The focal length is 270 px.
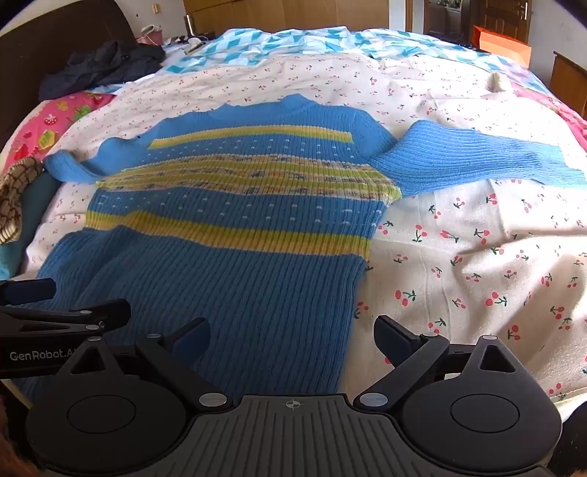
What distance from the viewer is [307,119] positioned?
323 millimetres

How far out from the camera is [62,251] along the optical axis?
21.9cm

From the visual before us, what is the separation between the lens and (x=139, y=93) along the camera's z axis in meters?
0.558

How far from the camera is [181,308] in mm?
187

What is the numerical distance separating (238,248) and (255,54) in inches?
29.53

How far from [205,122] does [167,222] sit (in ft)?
0.641

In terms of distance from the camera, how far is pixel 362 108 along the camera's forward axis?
1.169ft

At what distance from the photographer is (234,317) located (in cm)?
17.9

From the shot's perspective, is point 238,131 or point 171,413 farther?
point 238,131

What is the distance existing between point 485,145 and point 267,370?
12.47 inches

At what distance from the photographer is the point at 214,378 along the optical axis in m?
0.156

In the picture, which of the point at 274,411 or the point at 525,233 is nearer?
the point at 274,411

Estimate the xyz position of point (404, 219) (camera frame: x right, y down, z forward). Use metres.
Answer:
(0.097, -0.030, 0.227)

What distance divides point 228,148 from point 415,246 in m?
0.232

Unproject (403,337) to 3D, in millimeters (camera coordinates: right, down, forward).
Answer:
(42, 32, 96)

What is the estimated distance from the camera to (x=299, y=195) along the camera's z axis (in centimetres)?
24.2

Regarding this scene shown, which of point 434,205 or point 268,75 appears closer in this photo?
point 434,205

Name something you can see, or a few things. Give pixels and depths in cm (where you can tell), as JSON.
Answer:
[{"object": "sleeve cuff", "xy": [564, 173]}, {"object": "cherry-print bedsheet", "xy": [477, 257], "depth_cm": 18.9}]
